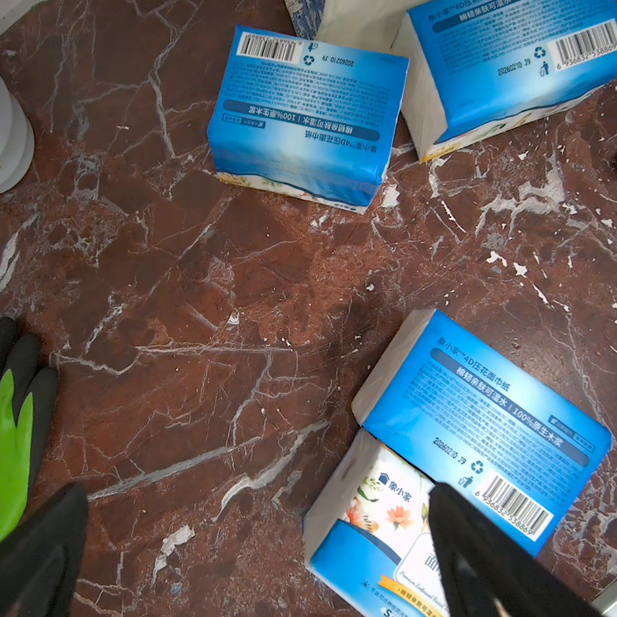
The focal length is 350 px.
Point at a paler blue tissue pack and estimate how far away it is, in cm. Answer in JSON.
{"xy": [302, 125], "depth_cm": 24.4}
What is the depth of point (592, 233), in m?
0.295
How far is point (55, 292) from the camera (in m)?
0.322
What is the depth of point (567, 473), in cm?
21.5
